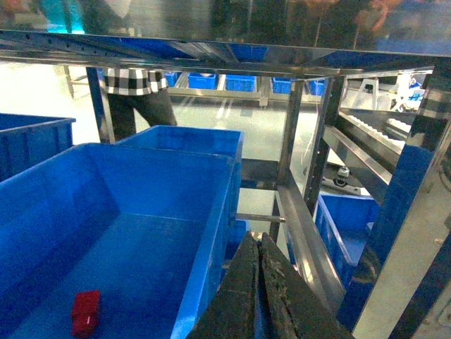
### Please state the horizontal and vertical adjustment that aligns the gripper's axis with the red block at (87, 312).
19.7 cm to the left, 26.8 cm down

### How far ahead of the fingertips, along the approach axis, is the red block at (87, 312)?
15.1 cm

